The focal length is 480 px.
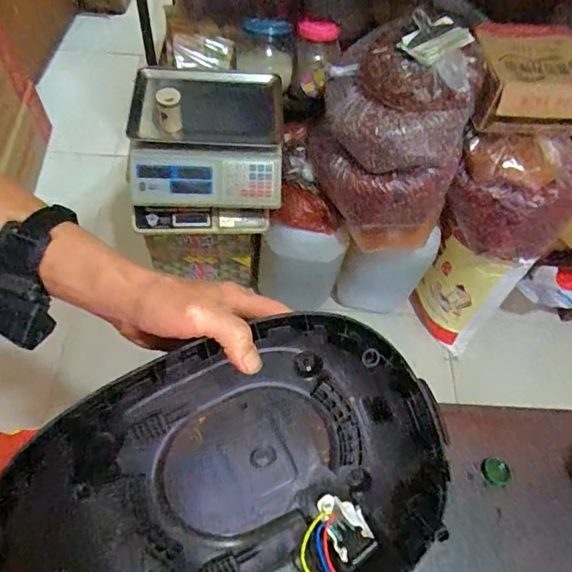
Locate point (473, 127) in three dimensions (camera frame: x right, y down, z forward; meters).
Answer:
(0.420, -0.356, 1.083)

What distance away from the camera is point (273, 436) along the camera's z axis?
0.432m

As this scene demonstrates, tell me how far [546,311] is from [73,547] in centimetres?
165.7

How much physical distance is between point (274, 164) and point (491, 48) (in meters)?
0.538

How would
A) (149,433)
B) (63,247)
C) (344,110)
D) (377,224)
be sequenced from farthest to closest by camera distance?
(377,224)
(344,110)
(149,433)
(63,247)

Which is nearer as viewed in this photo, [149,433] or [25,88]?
[149,433]

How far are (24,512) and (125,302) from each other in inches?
7.03

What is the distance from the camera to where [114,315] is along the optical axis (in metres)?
0.359

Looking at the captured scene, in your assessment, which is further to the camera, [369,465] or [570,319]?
[570,319]

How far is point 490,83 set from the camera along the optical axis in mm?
1014

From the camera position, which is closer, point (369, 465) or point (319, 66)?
point (369, 465)

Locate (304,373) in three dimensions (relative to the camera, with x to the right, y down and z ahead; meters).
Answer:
(0.016, 0.074, 0.420)

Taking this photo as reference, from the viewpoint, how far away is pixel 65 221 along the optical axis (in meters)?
0.354

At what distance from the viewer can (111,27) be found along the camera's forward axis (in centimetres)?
192.4

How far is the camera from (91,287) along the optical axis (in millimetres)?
350

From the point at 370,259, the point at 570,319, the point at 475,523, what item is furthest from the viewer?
the point at 570,319

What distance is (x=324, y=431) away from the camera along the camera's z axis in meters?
0.436

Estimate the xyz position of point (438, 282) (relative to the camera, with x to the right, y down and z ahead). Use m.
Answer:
(0.437, -0.012, 1.409)

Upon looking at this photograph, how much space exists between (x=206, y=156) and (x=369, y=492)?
2.559 ft

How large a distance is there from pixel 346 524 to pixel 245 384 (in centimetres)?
15.2

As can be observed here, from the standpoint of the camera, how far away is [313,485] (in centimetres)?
44.4

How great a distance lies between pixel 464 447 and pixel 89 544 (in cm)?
49.0

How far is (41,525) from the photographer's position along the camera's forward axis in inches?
14.73
